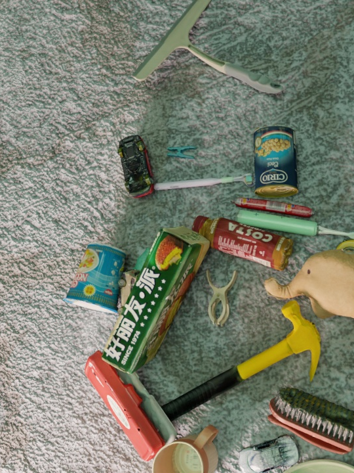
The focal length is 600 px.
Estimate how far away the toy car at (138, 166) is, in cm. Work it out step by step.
Edge pixels: (130, 135), (143, 196)
Physical size parallel to the image plane ~ 11.5 cm
Apparent size = sqrt((143 - 130)**2 + (196 - 135)**2) = 62 px
Depth = focal length * physical size / apparent size = 600 * 11.5 / 62 = 111.3 cm
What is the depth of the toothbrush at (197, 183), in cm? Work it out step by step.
Edge pixels: (154, 184), (253, 179)
Physical size parallel to the image plane ~ 18.1 cm
Apparent size = sqrt((253 - 154)**2 + (184 - 179)**2) = 99 px
Depth = focal length * physical size / apparent size = 600 * 18.1 / 99 = 109.7 cm
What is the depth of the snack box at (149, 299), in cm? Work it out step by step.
Edge pixels: (190, 228), (119, 369)
Physical size parallel to the image plane ~ 26.2 cm
Apparent size = sqrt((190 - 119)**2 + (369 - 228)**2) = 158 px
Depth = focal length * physical size / apparent size = 600 * 26.2 / 158 = 99.5 cm
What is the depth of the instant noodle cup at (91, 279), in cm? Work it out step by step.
Edge pixels: (103, 244), (90, 309)
Physical size parallel to the image plane ~ 11.8 cm
Apparent size = sqrt((103 - 90)**2 + (309 - 244)**2) = 66 px
Depth = focal length * physical size / apparent size = 600 * 11.8 / 66 = 107.3 cm
